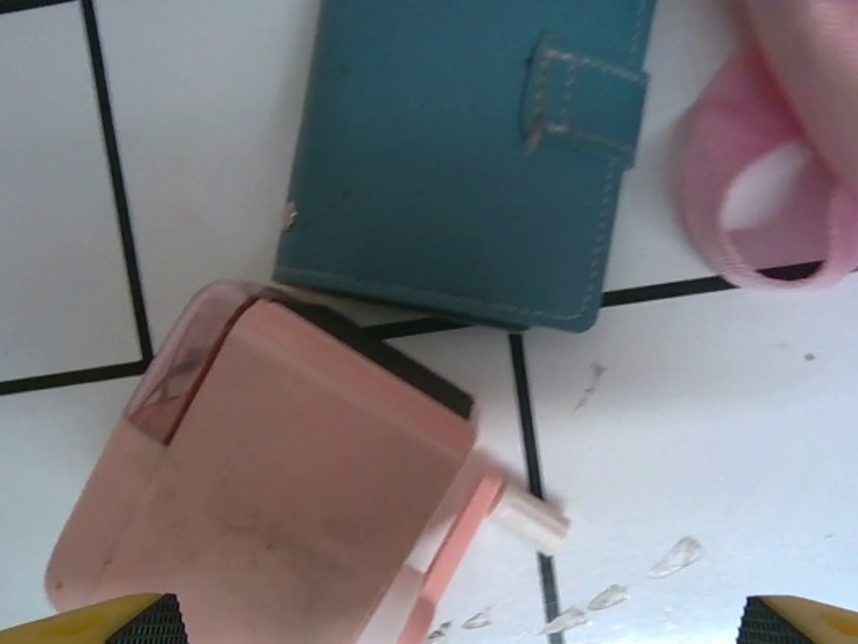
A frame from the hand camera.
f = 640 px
Tell me whether the small pink case seen at <268, 519> needs to go down or up in the image to reach the teal wallet.
Answer: Up
To reach the small pink case seen at <268, 519>, does the teal wallet need to go left or right, judging by the image?
Answer: Left
Would a 60 millimetres forward shift leave the gripper's fingertips beyond the small pink case seen at <268, 519>?
Answer: Yes
